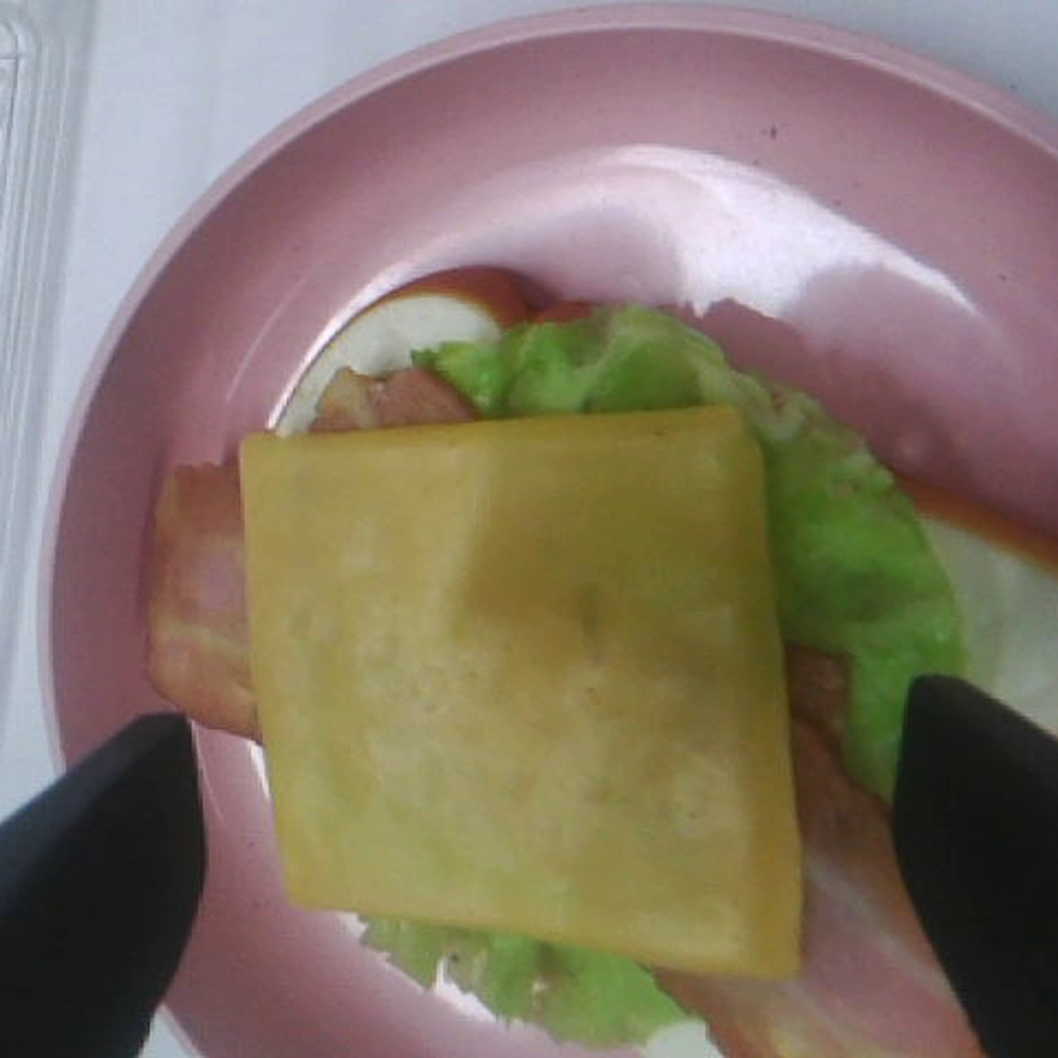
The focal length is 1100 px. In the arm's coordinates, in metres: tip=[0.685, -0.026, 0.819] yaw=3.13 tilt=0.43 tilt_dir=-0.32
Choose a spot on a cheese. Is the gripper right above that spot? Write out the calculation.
Cheese: at (519, 688)
Where the gripper would land: (631, 650)
Error right in the image: about -0.017 m
Error up in the image: about -0.009 m
Image right, in the arm's axes = (cos(yaw), sin(yaw)) = (cos(3.13), sin(3.13)) = (-1.000, 0.012)
Image up, in the arm's axes = (-sin(yaw), cos(yaw)) = (-0.012, -1.000)
Move = error right * image right + error up * image up = -0.017 * (-1.000, 0.012) + (-0.009) * (-0.012, -1.000) = (0.017, 0.009) m
Goal = tip + move = (0.685, -0.026) + (0.017, 0.009) = (0.702, -0.017) m
Length of the move = sqrt(0.017^2 + 0.009^2) = 0.019 m
Lined up (within 0.02 m)? 0.019 < 0.02, so yes
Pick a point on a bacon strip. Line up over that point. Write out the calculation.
Bacon strip: at (871, 997)
Where the gripper would land: (631, 650)
Error right in the image: about 0.036 m
Error up in the image: about -0.046 m
Image right, in the arm's axes = (cos(yaw), sin(yaw)) = (cos(3.13), sin(3.13)) = (-1.000, 0.012)
Image up, in the arm's axes = (-sin(yaw), cos(yaw)) = (-0.012, -1.000)
Move = error right * image right + error up * image up = 0.036 * (-1.000, 0.012) + (-0.046) * (-0.012, -1.000) = (-0.035, 0.046) m
Goal = tip + move = (0.685, -0.026) + (-0.035, 0.046) = (0.650, 0.020) m
Length of the move = sqrt((-0.035)^2 + 0.046^2) = 0.058 m
Lined up before moving (within 0.02 m)? 0.058 >= 0.02, so no
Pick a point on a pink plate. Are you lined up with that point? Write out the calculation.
Pink plate: at (984, 296)
Where the gripper would land: (631, 650)
Error right in the image: about 0.040 m
Error up in the image: about 0.048 m
Image right, in the arm's axes = (cos(yaw), sin(yaw)) = (cos(3.13), sin(3.13)) = (-1.000, 0.012)
Image up, in the arm's axes = (-sin(yaw), cos(yaw)) = (-0.012, -1.000)
Move = error right * image right + error up * image up = 0.040 * (-1.000, 0.012) + 0.048 * (-0.012, -1.000) = (-0.041, -0.048) m
Goal = tip + move = (0.685, -0.026) + (-0.041, -0.048) = (0.644, -0.074) m
Length of the move = sqrt((-0.041)^2 + (-0.048)^2) = 0.063 m
Lined up (within 0.02 m)? 0.063 >= 0.02, so no
